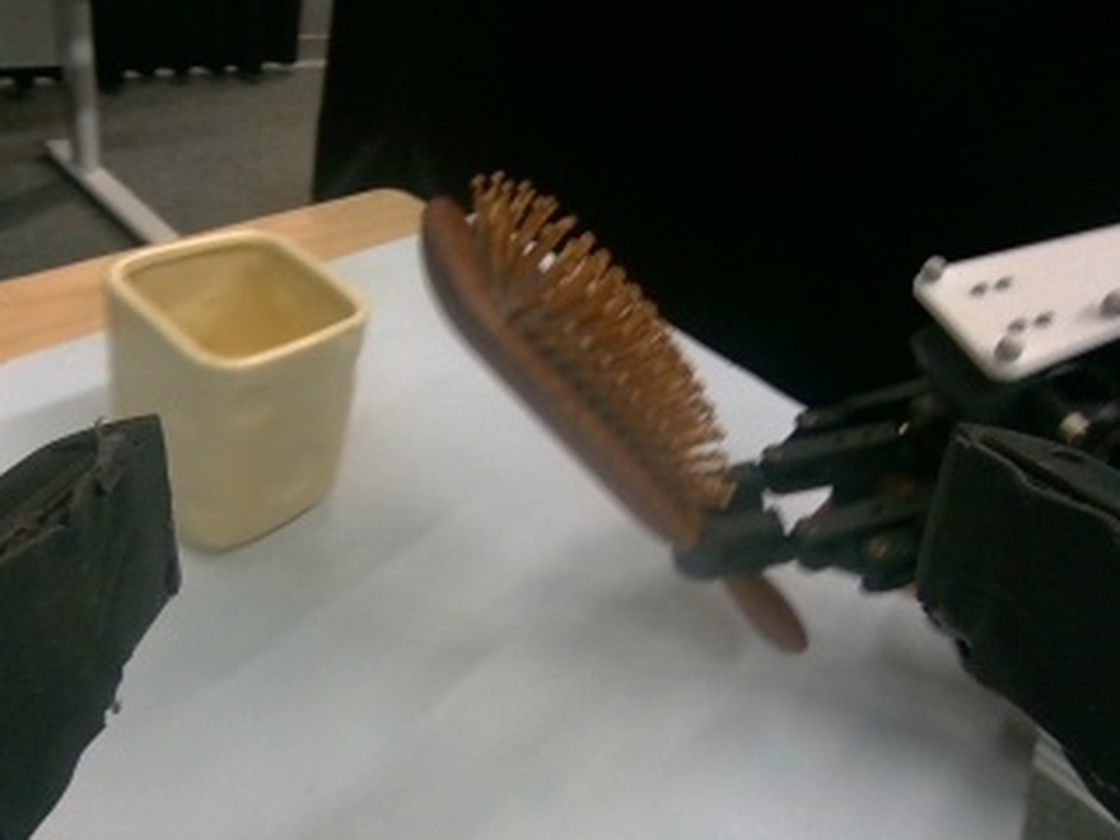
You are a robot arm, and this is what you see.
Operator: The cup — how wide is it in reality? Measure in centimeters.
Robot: 9.6 cm
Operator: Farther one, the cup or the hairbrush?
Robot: The cup
